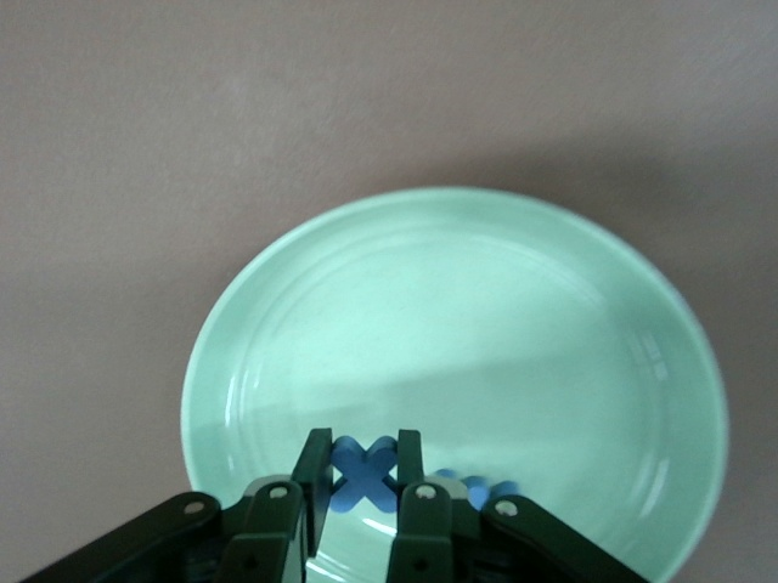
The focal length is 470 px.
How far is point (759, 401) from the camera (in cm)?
18.6
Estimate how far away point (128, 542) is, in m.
0.097
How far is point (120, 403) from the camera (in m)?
0.214
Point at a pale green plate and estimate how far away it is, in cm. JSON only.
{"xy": [477, 318], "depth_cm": 18.4}
